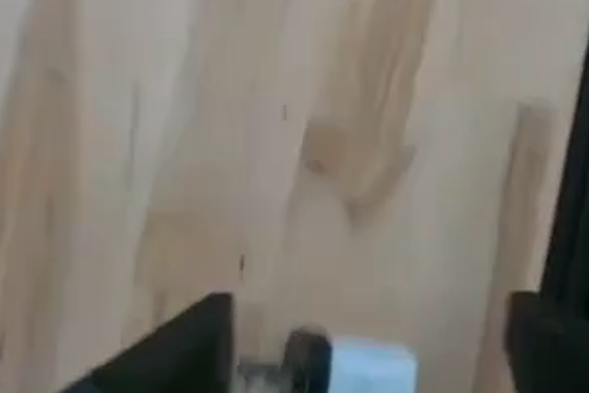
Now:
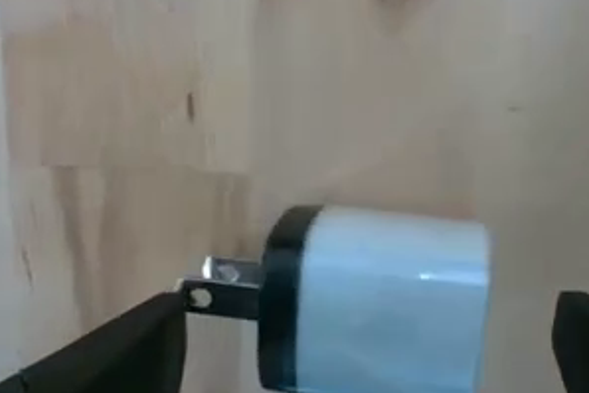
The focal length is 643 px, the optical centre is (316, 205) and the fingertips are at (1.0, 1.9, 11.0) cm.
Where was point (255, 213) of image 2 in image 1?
[269, 329]
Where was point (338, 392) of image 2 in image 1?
out of view
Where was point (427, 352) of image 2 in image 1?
out of view
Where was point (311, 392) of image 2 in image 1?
out of view
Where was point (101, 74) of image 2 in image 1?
[196, 240]
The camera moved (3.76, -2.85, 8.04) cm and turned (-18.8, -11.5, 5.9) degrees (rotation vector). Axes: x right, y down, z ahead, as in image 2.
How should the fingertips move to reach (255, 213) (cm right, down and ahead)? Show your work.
In image 1: (269, 329)
Lens distortion: small
Corrected for the turn = (269, 329) rotated by (18.8, 11.5, -5.9) degrees = (401, 113)
Disparity in x = 401 - 255 = 146 px
Pixels from centre = 401 - 316 = 85 px
Depth = (focal length × move right - pixels from centre × move ahead) / disparity = (643 × 3.76 - 85 × 8.04) / 146 = (2417.68 - 683.4) / 146 = 1734.28 / 146 = 11.9 cm
Right of the camera = (x - centre x) × depth / focal length = (255 - 316) × 11.9 / 643 = -1.1 cm
Down from the camera = (y - centre y) × depth / focal length = (213 - 205) × 11.9 / 643 = 0.1 cm
From the fingertips = (right, down, depth) - fingertips = (-1.1, 0.1, 11.9) - (1.0, 1.9, 11.0) = (-2.1, -1.8, 0.9) cm
Is that point where the fingertips would close? maybe
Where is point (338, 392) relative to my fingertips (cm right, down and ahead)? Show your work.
In image 1: out of view, so can't triangulate
Estimated depth ≈ 9.9 cm
Right of the camera = (x - centre x) × depth / focal length = (338 - 316) × 9.9 / 643 = 0.3 cm
Down from the camera = (y - centre y) × depth / focal length = (392 - 205) × 9.9 / 643 = 2.9 cm
From the fingertips = (right, down, depth) - fingertips = (0.3, 2.9, 9.9) - (1.0, 1.9, 11.0) = (-0.7, 1.0, -1.1) cm
Is that point where the fingertips would close? yes
